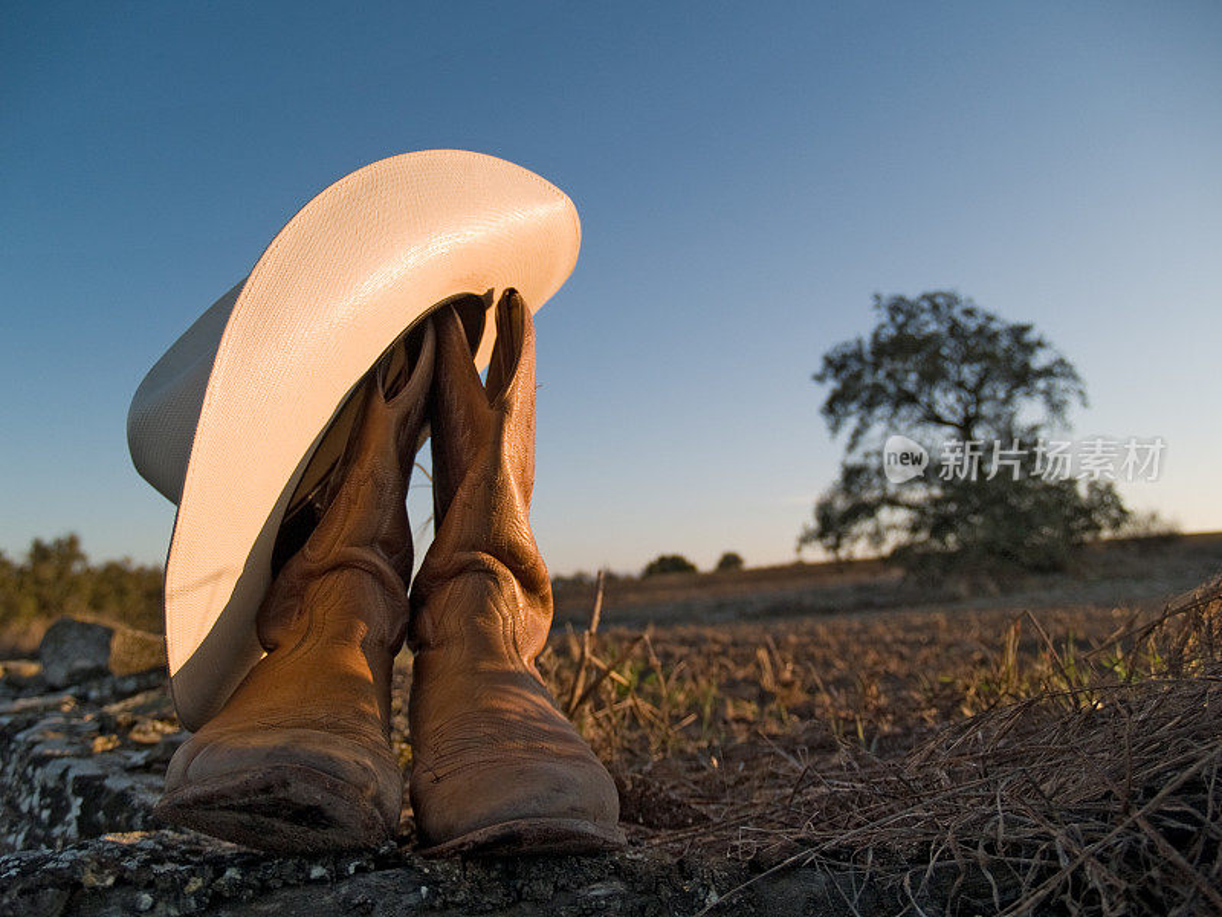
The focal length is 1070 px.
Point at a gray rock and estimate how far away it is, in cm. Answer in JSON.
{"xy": [96, 651], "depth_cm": 135.7}
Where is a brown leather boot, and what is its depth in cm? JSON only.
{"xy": [491, 625], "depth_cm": 60.0}
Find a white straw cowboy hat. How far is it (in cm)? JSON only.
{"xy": [310, 366], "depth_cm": 55.3}
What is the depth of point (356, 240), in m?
0.577
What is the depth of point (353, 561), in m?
0.607
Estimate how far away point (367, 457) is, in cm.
63.3
